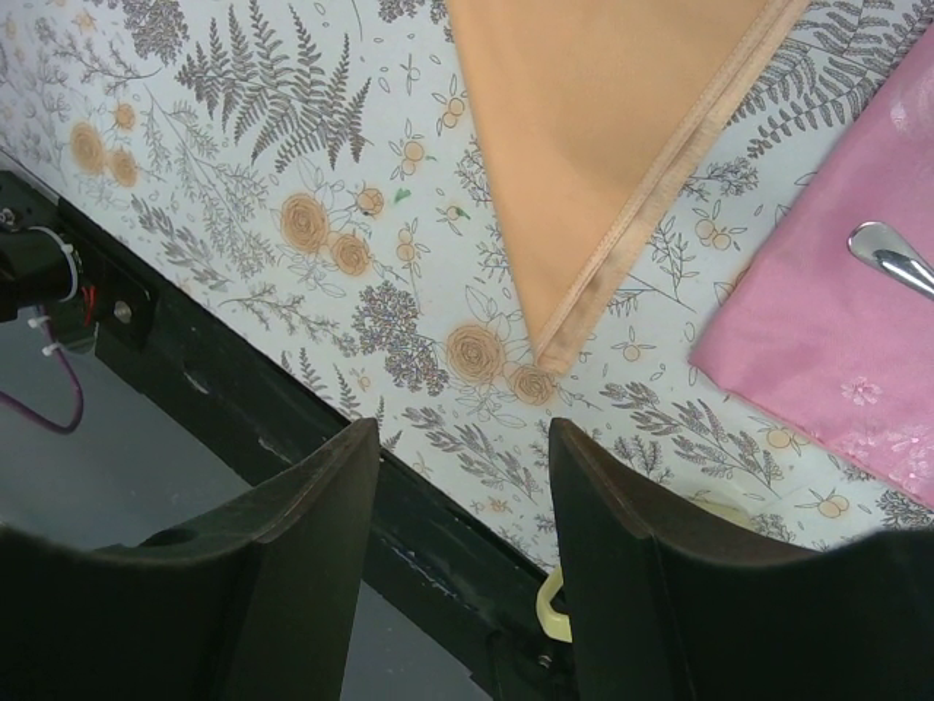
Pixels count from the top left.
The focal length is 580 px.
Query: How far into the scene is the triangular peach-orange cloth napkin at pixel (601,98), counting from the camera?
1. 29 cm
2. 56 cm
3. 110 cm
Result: 1.
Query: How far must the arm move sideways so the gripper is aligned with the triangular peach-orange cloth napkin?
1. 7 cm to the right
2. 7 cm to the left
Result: 1.
